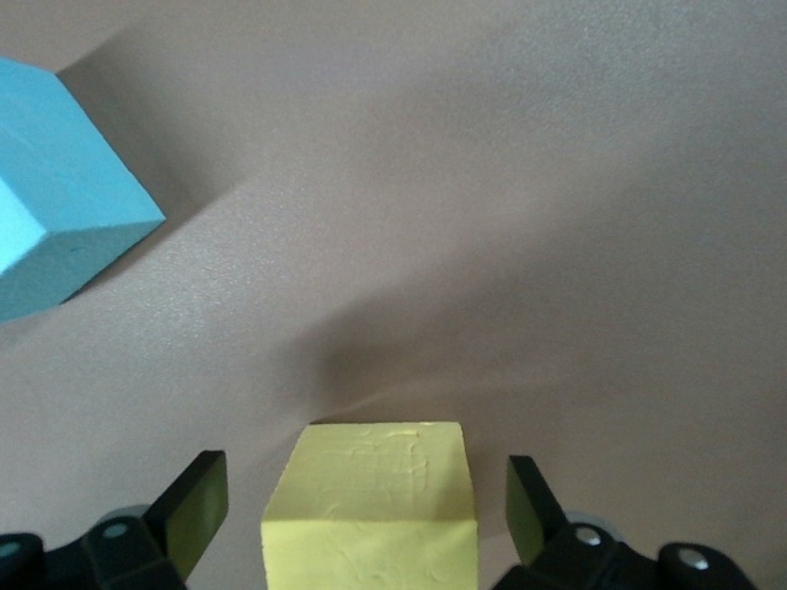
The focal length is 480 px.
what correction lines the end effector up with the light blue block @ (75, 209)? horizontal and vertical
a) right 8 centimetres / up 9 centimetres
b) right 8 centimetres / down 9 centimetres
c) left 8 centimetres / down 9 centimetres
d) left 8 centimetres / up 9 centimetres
d) left 8 centimetres / up 9 centimetres
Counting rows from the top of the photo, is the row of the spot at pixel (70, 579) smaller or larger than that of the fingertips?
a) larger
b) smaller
a) larger
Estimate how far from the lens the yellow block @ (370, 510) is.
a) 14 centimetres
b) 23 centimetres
a) 14 centimetres
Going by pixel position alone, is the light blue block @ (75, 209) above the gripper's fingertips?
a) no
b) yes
b) yes
